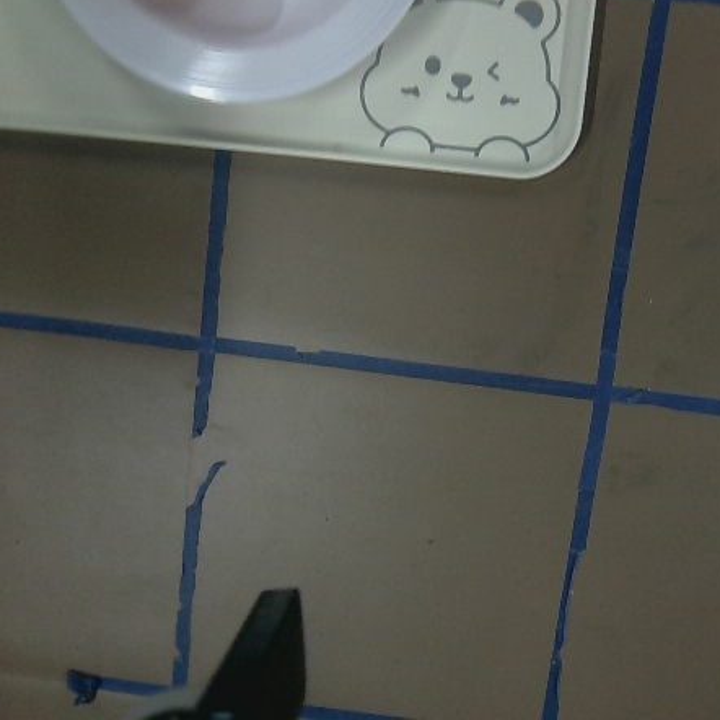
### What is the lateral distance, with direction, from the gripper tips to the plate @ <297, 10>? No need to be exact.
11 centimeters left, more or less.

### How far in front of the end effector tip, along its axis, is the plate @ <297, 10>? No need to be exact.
30 centimeters along the approach axis.

